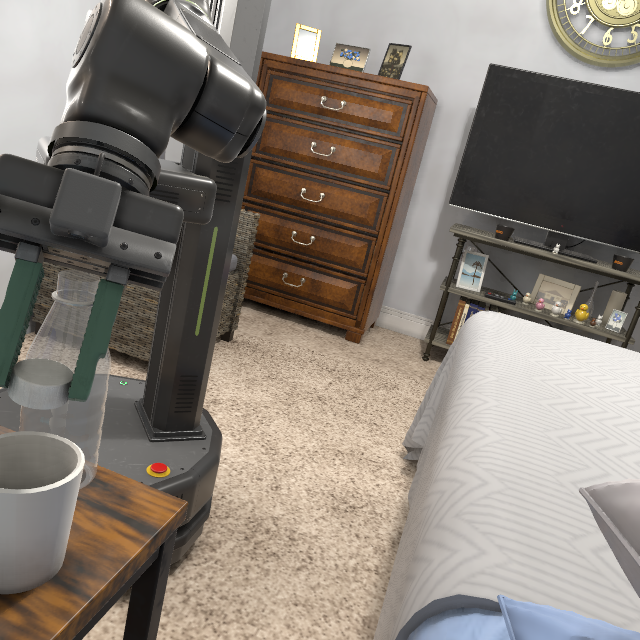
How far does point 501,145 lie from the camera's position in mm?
2853

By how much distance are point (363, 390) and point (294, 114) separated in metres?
1.46

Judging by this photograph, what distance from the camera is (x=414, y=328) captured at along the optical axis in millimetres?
3470

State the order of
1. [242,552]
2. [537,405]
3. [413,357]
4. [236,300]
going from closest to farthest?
1. [537,405]
2. [242,552]
3. [236,300]
4. [413,357]

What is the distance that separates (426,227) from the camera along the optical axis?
3.34 metres

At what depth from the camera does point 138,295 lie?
2.10 m

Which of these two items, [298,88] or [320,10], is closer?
[298,88]

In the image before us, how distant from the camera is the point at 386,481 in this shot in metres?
1.84

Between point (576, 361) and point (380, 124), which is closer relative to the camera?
point (576, 361)

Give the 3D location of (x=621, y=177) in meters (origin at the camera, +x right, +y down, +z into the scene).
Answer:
(1.427, -0.674, 2.733)

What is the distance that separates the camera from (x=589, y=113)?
8.908ft

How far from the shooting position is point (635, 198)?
273.5cm

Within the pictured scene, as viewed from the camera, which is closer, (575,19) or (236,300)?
(236,300)

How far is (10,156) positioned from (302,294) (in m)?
2.80

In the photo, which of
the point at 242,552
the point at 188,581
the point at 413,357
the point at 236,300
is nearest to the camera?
the point at 188,581

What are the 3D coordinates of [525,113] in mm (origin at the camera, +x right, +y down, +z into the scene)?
(993, -998, 2792)

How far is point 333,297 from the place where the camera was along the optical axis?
10.113ft

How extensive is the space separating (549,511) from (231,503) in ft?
3.62

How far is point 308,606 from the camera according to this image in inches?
49.80

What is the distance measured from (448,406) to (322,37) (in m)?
2.85

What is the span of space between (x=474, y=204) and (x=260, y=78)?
1.27 metres

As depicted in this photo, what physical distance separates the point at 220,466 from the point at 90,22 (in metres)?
1.47

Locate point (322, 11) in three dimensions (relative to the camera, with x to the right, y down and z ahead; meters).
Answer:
(0.014, -1.736, 3.251)
